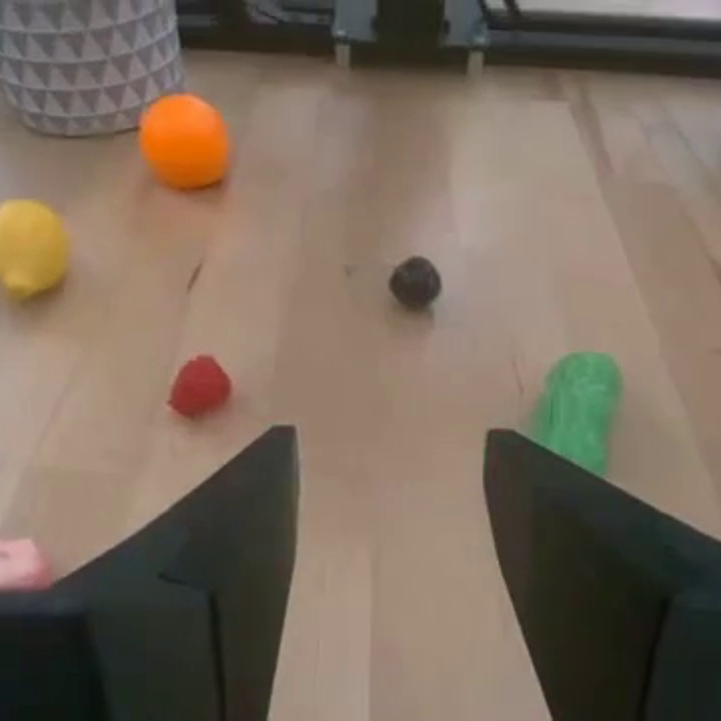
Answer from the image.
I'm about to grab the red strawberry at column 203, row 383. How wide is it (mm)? It's about 27 mm across.
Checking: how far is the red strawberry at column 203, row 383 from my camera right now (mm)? The red strawberry at column 203, row 383 sits about 279 mm away.
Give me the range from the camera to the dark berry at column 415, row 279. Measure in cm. About 32.6 cm from the camera.
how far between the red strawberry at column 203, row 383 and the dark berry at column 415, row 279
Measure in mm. Just about 119 mm.
